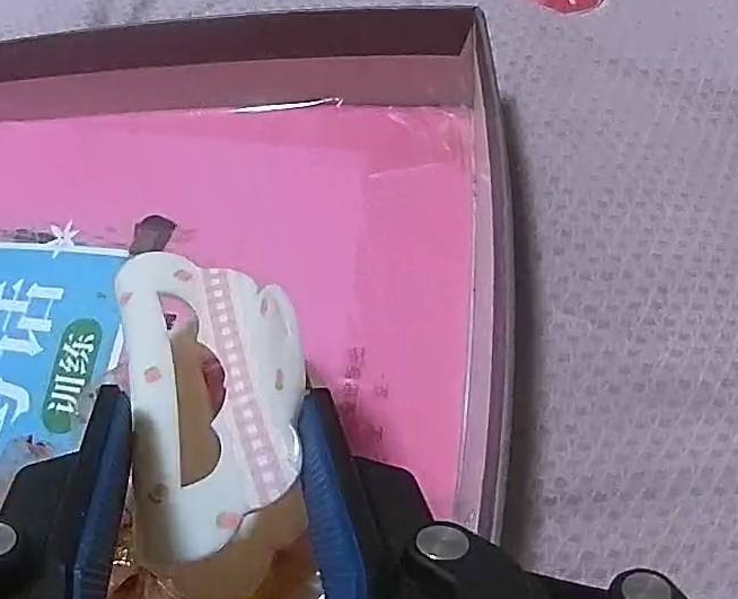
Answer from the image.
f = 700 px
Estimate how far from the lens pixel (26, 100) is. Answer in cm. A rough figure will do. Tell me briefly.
The depth of pixel (26, 100) is 23 cm.

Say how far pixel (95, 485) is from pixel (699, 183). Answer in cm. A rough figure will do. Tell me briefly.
Taking depth into account, pixel (95, 485) and pixel (699, 183) are 18 cm apart.

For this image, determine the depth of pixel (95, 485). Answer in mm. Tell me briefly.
The depth of pixel (95, 485) is 88 mm.

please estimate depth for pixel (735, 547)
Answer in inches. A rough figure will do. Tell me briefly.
From the viewpoint of this photo, pixel (735, 547) is 5 in away.

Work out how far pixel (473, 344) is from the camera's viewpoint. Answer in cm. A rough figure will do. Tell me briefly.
From the viewpoint of this photo, pixel (473, 344) is 18 cm away.

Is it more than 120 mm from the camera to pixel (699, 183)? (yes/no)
Yes

